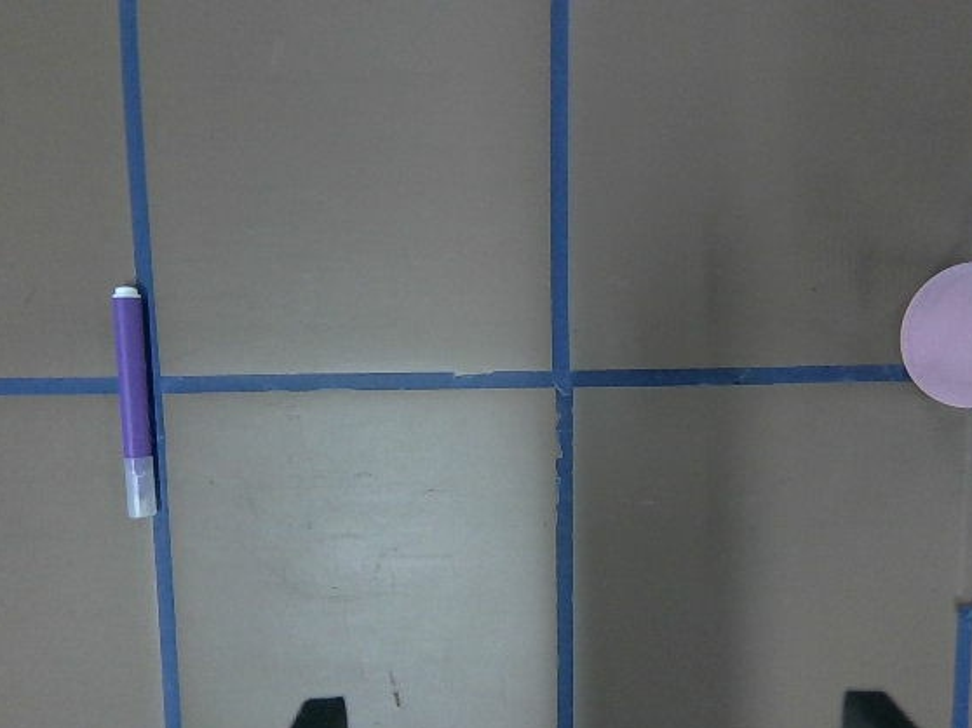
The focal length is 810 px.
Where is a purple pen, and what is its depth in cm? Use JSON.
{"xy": [126, 300], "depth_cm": 46.2}
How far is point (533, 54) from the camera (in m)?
0.455
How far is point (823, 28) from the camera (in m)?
0.454
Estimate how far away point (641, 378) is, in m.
0.476
